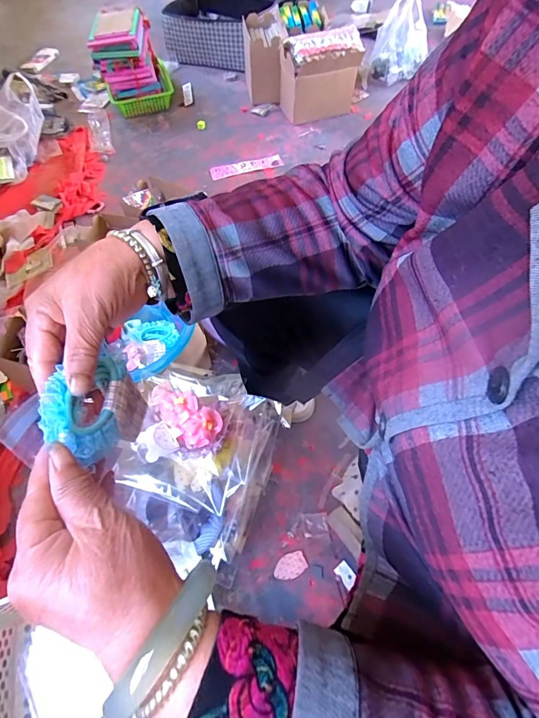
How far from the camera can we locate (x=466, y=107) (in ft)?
0.646

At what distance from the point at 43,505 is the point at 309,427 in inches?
24.52

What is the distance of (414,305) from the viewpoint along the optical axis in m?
0.260

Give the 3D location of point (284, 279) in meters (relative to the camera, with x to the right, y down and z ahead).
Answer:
(0.011, -0.073, 0.337)

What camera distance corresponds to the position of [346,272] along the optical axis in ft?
1.171

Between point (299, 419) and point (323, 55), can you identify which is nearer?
point (299, 419)

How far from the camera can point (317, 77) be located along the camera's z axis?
120.2 centimetres

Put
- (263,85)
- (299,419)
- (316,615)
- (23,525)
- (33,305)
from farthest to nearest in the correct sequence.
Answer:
(263,85)
(299,419)
(316,615)
(33,305)
(23,525)

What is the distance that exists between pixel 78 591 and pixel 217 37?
1.900 m

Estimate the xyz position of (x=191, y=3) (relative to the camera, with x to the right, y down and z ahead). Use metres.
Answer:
(-0.374, -1.709, 1.597)

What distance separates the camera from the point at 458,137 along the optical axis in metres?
0.209

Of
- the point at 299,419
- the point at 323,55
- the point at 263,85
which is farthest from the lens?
the point at 263,85

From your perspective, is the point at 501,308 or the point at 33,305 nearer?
the point at 501,308

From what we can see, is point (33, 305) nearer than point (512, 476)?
No

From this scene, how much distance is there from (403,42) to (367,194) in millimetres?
1641

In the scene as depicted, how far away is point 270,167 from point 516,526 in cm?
123.6

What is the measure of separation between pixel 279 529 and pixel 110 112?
5.158ft

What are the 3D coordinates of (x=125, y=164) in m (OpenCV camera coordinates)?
(-0.500, -0.677, 1.216)

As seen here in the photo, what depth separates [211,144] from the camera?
1.270 meters

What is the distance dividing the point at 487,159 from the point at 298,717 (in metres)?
0.280

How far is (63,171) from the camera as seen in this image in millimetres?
1245

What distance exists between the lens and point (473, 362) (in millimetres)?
215

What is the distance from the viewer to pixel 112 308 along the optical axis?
25.7 centimetres
